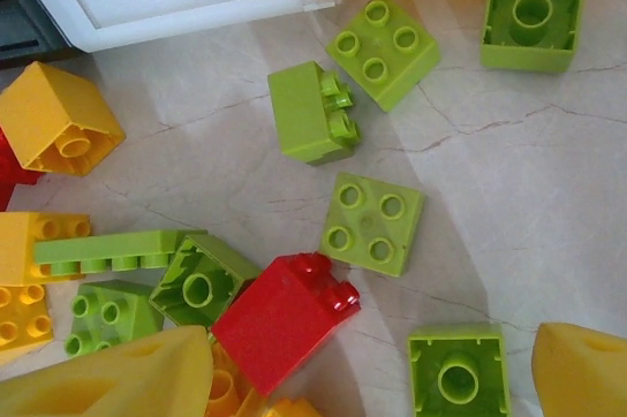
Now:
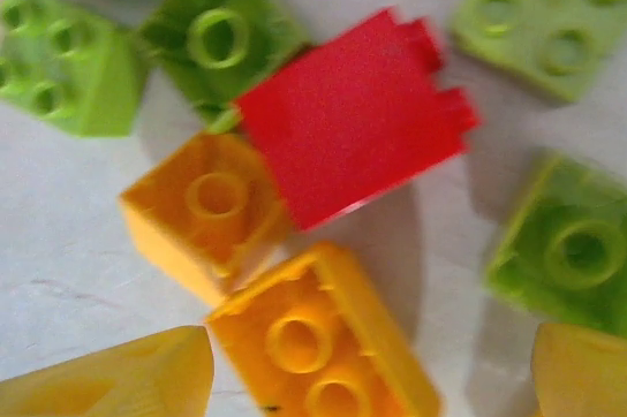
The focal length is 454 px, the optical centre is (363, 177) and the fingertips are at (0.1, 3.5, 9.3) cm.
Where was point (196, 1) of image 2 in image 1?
[181, 270]
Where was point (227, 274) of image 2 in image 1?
out of view
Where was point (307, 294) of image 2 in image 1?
out of view
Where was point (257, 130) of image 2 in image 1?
[228, 343]
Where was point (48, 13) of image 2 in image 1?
[99, 299]
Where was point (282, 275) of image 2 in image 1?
out of view
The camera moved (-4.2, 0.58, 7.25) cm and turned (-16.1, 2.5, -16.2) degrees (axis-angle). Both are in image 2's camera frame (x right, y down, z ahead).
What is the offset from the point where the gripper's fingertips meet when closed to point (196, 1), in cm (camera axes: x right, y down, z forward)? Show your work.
Match in image 1: (181, 270)
Lens distortion: small
Without the rotation = (181, 270) rotated by (16.1, -2.5, 16.2) degrees = (157, 85)
Parallax in y = 85 - 1 = 84 px
Pixels from centre = 85 - 177 = -92 px
Depth = (focal length · move down - pixels from centre · move ahead) / parallax = (454 · 0.58 - (-92) · 7.25) / 84 = (263.32 - (-667)) / 84 = 930.32 / 84 = 11.1 cm
Right of the camera = (x - centre x) · depth / focal length = (196 - 363) · 11.1 / 454 = -4.1 cm
Down from the camera = (y - centre y) · depth / focal length = (1 - 177) · 11.1 / 454 = -4.3 cm
Offset = (right, down, depth) - fingertips = (-4.1, -4.3, 11.1) - (0.1, 3.5, 9.3) = (-4.2, -7.8, 1.8) cm
Between the fingers? no
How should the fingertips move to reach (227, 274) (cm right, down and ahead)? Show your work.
Match in image 1: out of view, so can't triangulate
Depth ≈ 10.1 cm
Right of the camera = (x - centre x) · depth / focal length = (227 - 363) · 10.1 / 454 = -3.0 cm
Down from the camera = (y - centre y) · depth / focal length = (274 - 177) · 10.1 / 454 = 2.2 cm
Offset = (right, down, depth) - fingertips = (-3.0, 2.2, 10.1) - (0.1, 3.5, 9.3) = (-3.1, -1.3, 0.8) cm
Between the fingers? maybe
